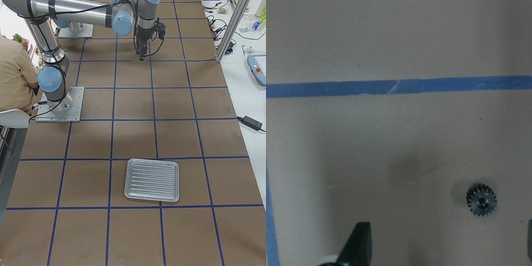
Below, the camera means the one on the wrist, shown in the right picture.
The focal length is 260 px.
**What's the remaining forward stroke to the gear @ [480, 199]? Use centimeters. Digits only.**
3.7

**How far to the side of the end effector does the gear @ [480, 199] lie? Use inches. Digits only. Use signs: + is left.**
-1.1

